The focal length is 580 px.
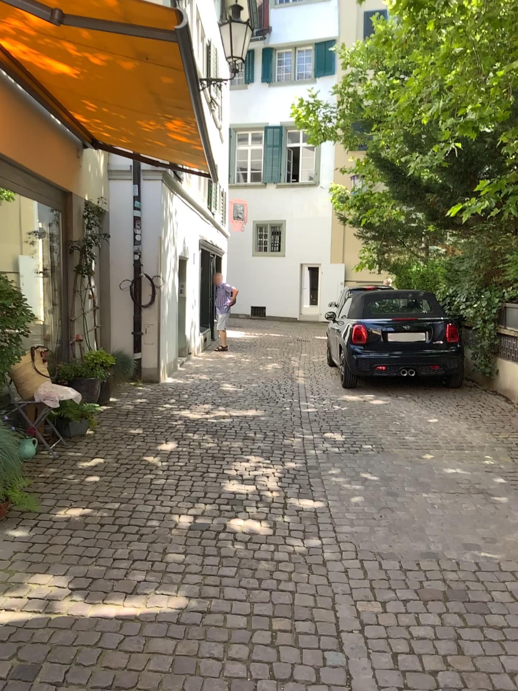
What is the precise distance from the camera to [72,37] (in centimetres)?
333

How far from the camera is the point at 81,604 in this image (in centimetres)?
253

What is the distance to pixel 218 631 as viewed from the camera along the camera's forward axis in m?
2.39

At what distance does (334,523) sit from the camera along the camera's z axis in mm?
3520

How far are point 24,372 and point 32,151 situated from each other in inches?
78.2

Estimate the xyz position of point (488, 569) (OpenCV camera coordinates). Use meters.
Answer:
(1.16, 1.15, 2.94)

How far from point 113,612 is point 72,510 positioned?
1.18 metres

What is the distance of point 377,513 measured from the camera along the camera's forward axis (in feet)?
12.1

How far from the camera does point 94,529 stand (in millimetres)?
3297

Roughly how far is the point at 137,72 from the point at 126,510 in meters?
2.78

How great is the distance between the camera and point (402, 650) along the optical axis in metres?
2.32

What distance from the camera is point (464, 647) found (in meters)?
2.34

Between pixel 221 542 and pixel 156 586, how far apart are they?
562 millimetres

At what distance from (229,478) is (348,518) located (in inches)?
40.1

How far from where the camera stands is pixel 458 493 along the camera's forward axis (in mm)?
3992

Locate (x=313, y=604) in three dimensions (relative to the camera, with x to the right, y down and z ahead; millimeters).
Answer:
(241, 1190, 2627)

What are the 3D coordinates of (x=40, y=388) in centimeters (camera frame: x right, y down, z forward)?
(-167, 34, 438)
